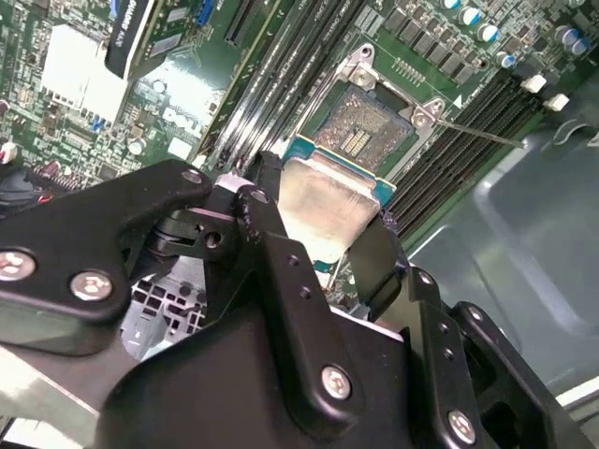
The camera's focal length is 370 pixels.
Please tell me whether point (x=140, y=44) or point (x=40, y=198) is farther from the camera. Answer: point (x=40, y=198)
what is distance of point (x=24, y=94) to the camera Answer: 9.0 inches
Which sits further from the lens, point (x=107, y=269) or point (x=209, y=163)? Answer: point (x=209, y=163)
What's the depth to point (x=40, y=131)? Answer: 9.5 inches
Give me the range from the camera to point (x=100, y=66). Answer: 8.3 inches
